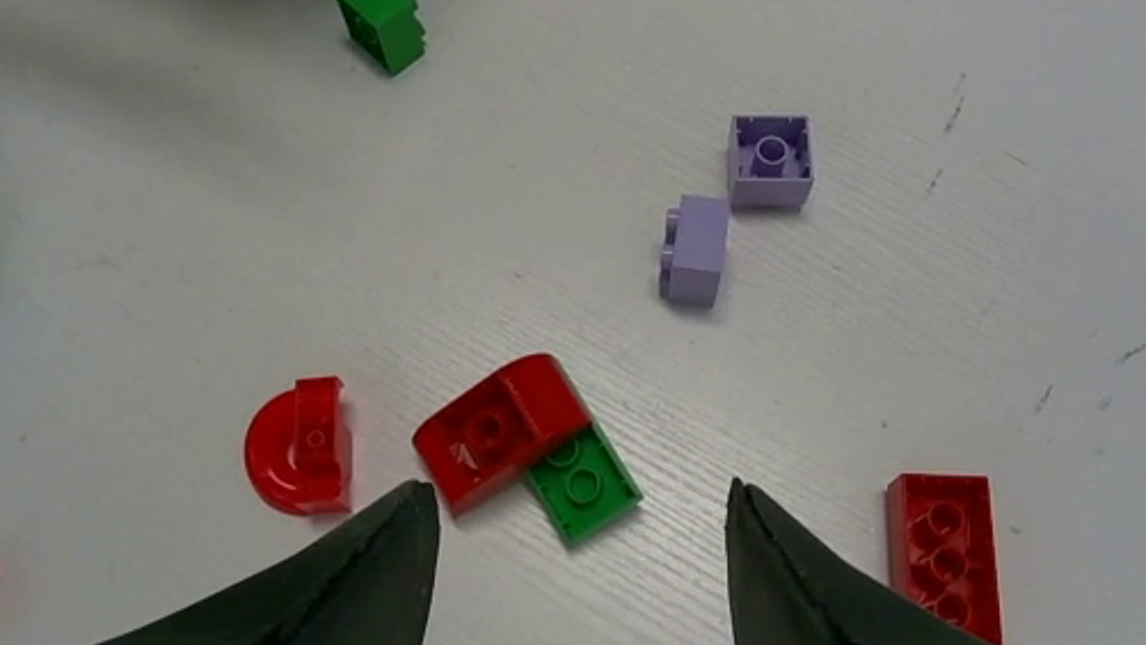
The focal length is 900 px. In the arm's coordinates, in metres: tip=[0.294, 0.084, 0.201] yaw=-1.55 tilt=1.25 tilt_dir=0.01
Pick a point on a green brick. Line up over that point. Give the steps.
Green brick: pixel (584, 488)
Spot straight below the gripper: (594, 634)
Gap right in the image ~ -0.005 m
Gap up in the image ~ 0.052 m
Image right, in the arm's axes = (cos(yaw), sin(yaw)) = (cos(-1.55), sin(-1.55)) = (0.021, -1.000)
Image up, in the arm's axes = (-sin(yaw), cos(yaw)) = (1.000, 0.021)
Move = gap right * image right + gap up * image up = -0.005 * (0.021, -1.000) + 0.052 * (1.000, 0.021) = (0.052, 0.006) m
Target = tip + move = (0.294, 0.084) + (0.052, 0.006) = (0.346, 0.090) m
Length of the move = sqrt(0.052**2 + 0.006**2) = 0.052 m
Lined up to begin with (within 0.02 m)? 0.052 >= 0.02, so no
